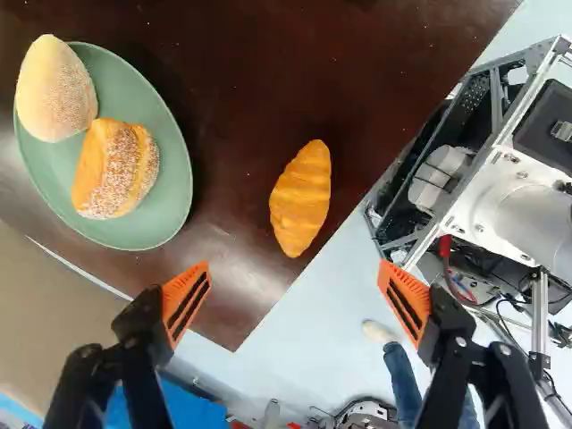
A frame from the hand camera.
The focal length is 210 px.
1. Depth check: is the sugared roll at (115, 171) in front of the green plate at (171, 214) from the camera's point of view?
yes
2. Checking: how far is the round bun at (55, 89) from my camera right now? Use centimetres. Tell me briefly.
From where the picture was taken, the round bun at (55, 89) is about 21.0 cm away.
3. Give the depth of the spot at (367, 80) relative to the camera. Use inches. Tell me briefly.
The camera sees the spot at (367, 80) at a depth of 8.3 in.
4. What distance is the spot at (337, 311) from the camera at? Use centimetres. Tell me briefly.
Relative to the camera, the spot at (337, 311) sits at a depth of 130.2 cm.
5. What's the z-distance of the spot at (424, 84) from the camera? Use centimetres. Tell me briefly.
From the lens, the spot at (424, 84) is about 20.5 cm away.
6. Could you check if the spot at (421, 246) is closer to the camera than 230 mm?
no
